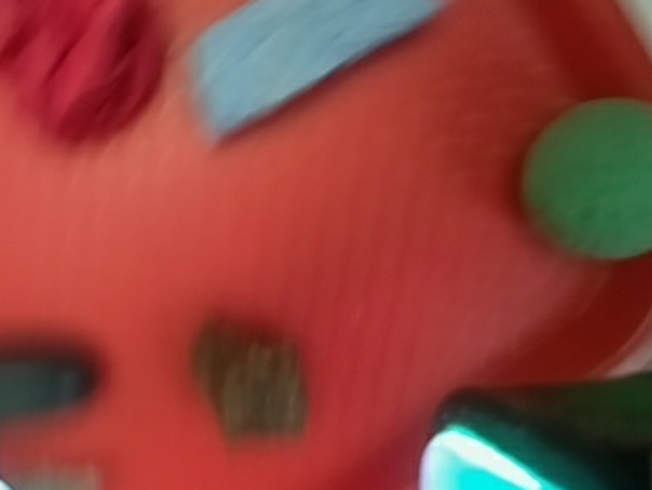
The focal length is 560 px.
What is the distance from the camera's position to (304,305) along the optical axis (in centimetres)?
16.3

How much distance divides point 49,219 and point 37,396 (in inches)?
1.99

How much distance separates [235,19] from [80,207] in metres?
0.067

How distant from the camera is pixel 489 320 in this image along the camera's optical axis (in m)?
0.172

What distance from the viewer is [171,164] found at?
0.153 metres

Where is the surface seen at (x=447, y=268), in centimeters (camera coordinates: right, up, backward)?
(3.5, -0.7, -16.8)

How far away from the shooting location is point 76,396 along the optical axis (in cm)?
14.6

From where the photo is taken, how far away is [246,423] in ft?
0.517

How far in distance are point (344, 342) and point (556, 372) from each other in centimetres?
6.2

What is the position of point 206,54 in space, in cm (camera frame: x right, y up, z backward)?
(-3.1, 5.1, -14.9)

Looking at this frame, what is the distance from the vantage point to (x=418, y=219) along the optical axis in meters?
0.165

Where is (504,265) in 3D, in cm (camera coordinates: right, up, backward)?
(5.2, -0.6, -17.1)

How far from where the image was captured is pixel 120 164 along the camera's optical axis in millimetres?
151

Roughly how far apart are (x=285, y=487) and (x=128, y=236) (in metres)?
0.091

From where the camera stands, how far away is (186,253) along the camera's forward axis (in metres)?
0.156

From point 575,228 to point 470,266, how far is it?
2.9cm

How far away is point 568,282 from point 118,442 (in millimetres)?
143

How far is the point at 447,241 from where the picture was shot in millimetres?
167
